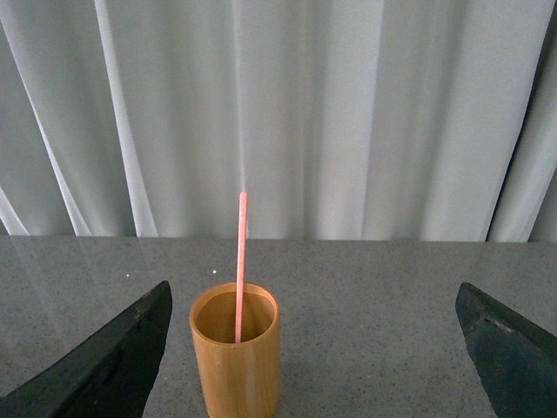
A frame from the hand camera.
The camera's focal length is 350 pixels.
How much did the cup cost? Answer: I can't tell the price of the cup from a photo.
Depth to the chopstick at [240, 260], please. Use mm. Tell me briefly. Answer: Depth: 337 millimeters.
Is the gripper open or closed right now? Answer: The gripper is open, with its two fingers spread wide apart.
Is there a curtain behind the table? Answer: Yes, there is.
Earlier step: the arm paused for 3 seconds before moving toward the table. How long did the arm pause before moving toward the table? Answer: 3 seconds
